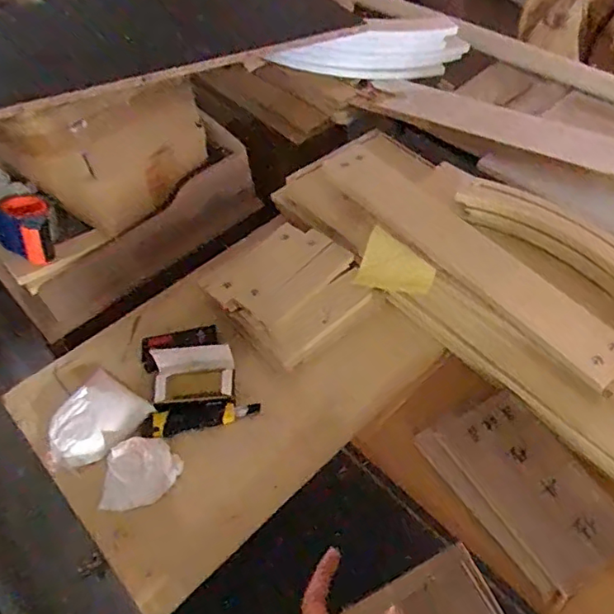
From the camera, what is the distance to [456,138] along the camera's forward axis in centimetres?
105.4

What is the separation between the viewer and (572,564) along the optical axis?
693 mm

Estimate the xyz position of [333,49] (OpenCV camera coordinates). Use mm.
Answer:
(53, -505, 1116)

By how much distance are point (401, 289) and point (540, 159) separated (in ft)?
1.28

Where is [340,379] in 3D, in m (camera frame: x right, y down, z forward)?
(0.052, 0.112, 0.874)

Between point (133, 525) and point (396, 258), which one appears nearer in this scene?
point (133, 525)

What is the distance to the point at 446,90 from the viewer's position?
49.20 inches

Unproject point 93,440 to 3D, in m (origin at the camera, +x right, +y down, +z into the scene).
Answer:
(-0.300, 0.188, 0.798)

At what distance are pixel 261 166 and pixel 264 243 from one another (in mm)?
483

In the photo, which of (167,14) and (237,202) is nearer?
(167,14)

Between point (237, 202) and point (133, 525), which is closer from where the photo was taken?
point (133, 525)

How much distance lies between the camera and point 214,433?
0.85 metres

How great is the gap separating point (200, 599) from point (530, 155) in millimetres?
896

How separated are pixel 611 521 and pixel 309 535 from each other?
387 millimetres

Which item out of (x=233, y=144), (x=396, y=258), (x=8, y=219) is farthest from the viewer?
(x=233, y=144)

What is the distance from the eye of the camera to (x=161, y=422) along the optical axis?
849 mm

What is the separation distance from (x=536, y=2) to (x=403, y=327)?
207.2 cm

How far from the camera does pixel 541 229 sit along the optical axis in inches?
33.55

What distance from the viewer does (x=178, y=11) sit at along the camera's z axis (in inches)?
30.43

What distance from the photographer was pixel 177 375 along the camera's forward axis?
0.88 metres

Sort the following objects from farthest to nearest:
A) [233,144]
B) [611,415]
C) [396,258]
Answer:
[233,144] → [396,258] → [611,415]

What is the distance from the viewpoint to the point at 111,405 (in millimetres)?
840

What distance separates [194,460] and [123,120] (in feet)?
1.98
